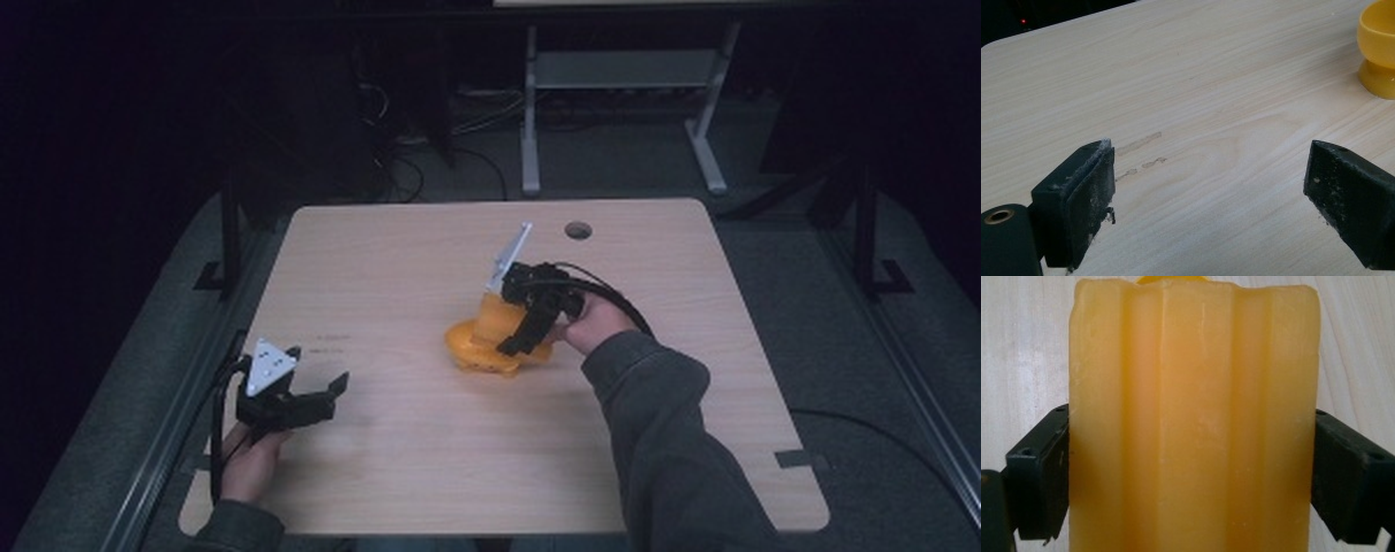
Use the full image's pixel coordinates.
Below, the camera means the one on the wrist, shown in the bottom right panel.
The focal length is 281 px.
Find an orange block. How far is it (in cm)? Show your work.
Pixel: (1194, 416)
Edge pixels: (1069, 415), (1314, 415)
Apparent span = 1314 - 1069 = 245 px
Real span ≈ 6.7 cm
Distance from the camera = focal length × real span / apparent span = 281 × 6.7 / 245 = 7.7 cm
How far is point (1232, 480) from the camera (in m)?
0.075
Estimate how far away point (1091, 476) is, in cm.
7.6
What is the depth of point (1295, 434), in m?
0.075
